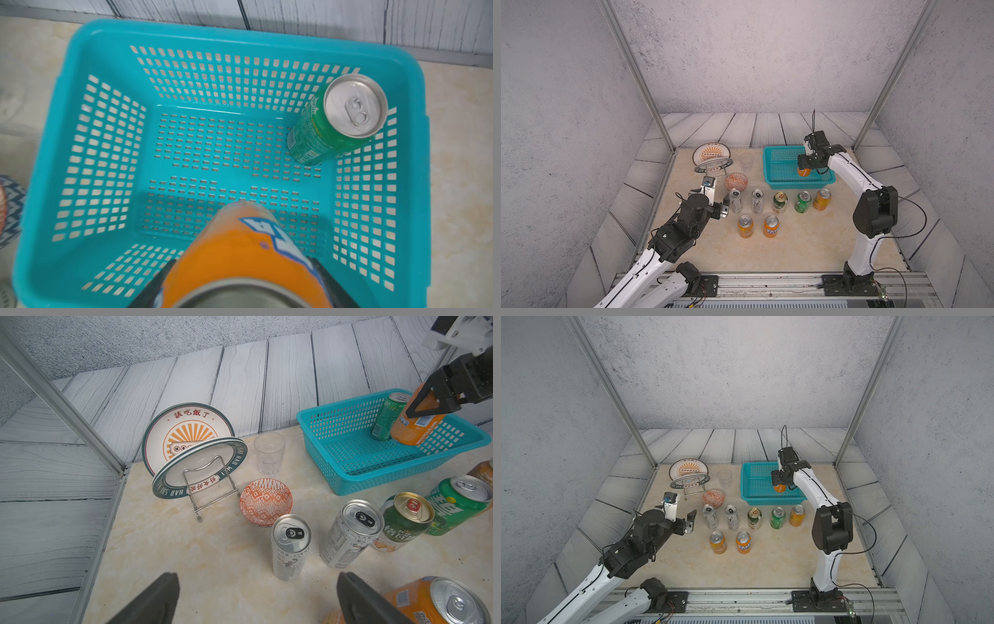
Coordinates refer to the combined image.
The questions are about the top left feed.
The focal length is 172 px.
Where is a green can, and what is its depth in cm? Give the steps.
Location: (333, 120)
Endpoints: (312, 98), (362, 145)
Size in pixels = sqrt((362 - 312)^2 + (145 - 98)^2) = 69 px
Actual size ≈ 6.0 cm
Depth = focal length * actual size / size in pixels = 172 * 6.0 / 69 = 15.0 cm
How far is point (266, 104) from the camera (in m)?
0.247
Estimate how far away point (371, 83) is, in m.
0.149
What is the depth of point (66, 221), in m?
0.172
